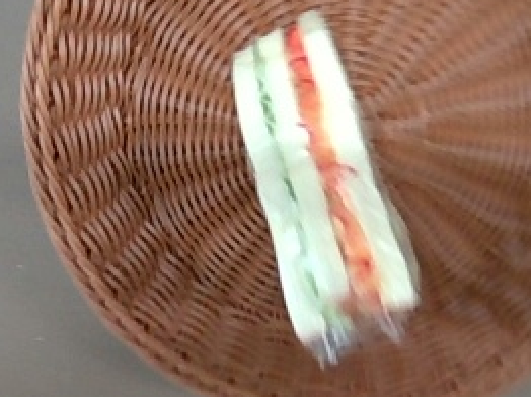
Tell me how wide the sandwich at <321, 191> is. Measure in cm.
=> approximately 4.9 cm
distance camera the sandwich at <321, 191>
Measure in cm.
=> approximately 32.0 cm
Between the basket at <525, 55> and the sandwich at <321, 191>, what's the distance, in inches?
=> approximately 5.4 in
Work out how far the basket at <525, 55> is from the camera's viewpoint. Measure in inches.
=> approximately 14.8 in
